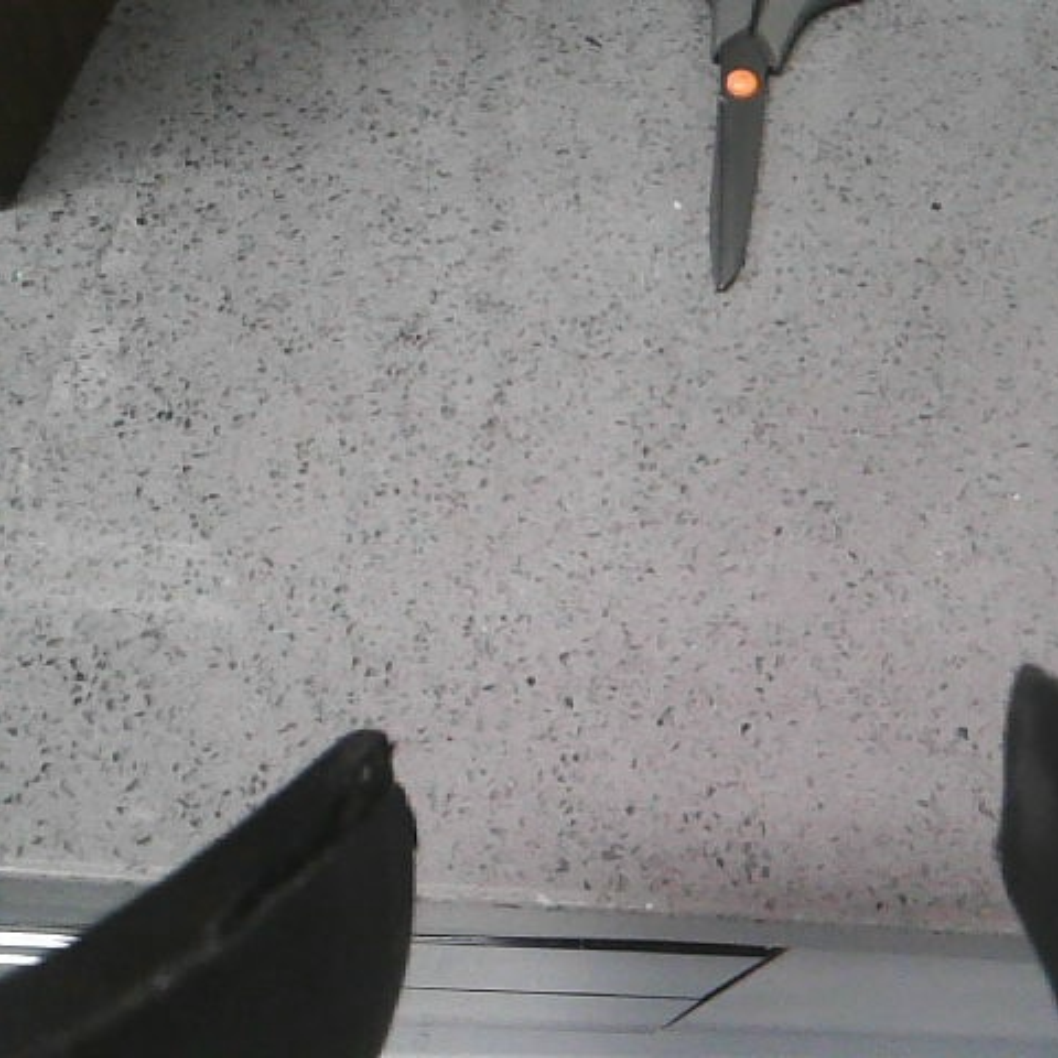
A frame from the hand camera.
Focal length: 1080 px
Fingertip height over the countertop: 129 millimeters
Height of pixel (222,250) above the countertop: 0 millimeters
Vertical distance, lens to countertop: 246 millimeters
